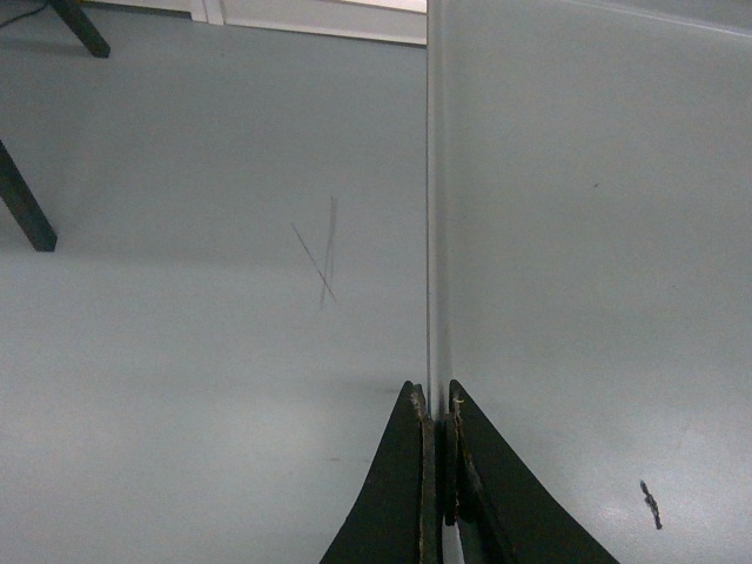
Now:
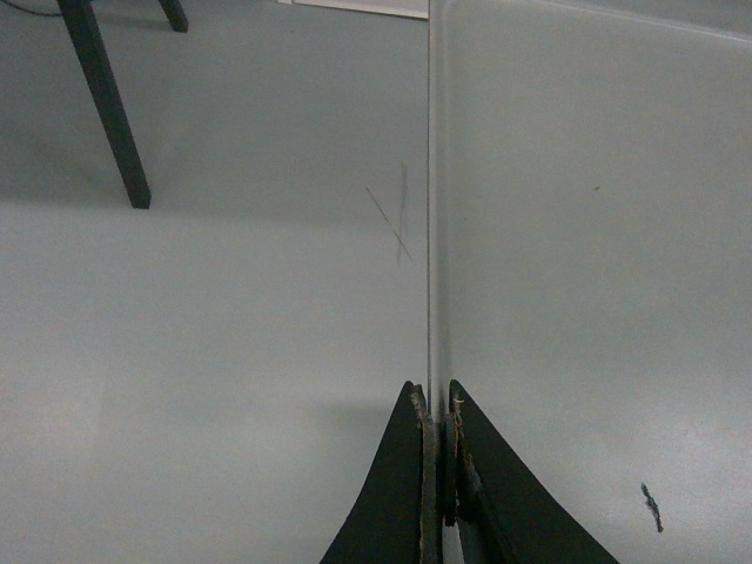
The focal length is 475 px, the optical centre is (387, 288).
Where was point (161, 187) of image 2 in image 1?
[68, 229]
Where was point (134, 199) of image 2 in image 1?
[35, 241]
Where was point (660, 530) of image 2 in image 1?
moved
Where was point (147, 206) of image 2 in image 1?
[52, 248]
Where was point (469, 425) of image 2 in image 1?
on the gripper
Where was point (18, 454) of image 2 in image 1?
out of view
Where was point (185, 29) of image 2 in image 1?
[104, 55]
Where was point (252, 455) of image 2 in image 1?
[148, 526]
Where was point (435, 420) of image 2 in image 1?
on the gripper
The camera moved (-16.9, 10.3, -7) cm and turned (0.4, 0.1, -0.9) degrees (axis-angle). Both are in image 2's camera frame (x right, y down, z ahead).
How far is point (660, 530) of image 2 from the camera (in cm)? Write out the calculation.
Match in image 1: it moved, so can't triangulate
Depth: about 10.0 cm
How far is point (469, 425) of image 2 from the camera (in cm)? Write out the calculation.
Match in image 1: it moves with the camera, so can't triangulate
Depth: about 8.2 cm
